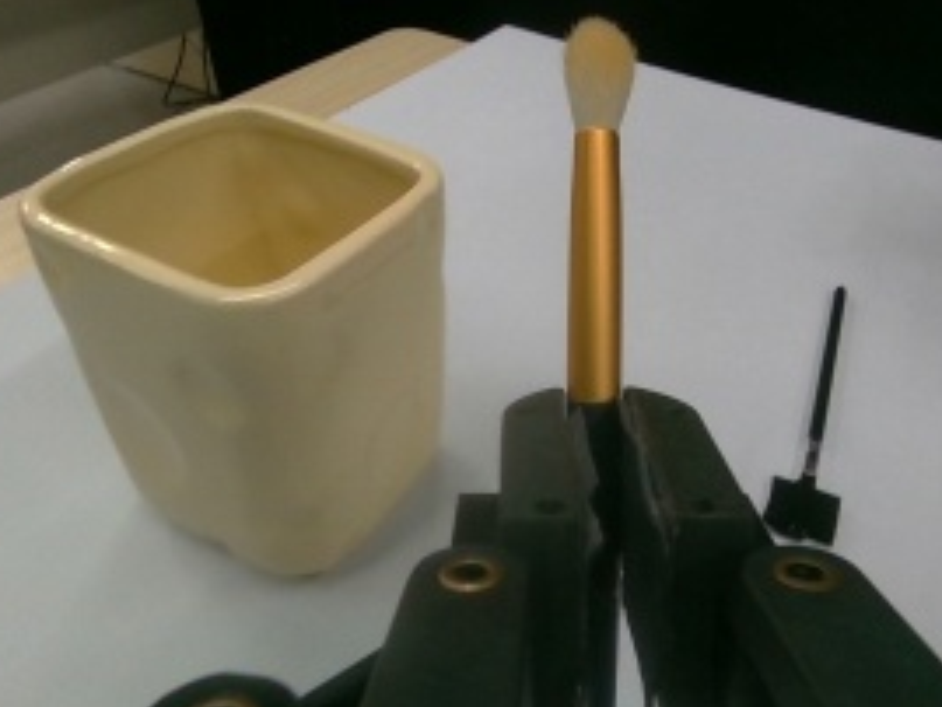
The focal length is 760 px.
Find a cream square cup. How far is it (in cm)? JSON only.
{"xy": [236, 239], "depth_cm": 23.6}
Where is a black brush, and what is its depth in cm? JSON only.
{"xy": [803, 509], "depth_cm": 26.4}
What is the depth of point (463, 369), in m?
0.30
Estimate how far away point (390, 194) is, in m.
0.21
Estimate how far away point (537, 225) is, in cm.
38.7
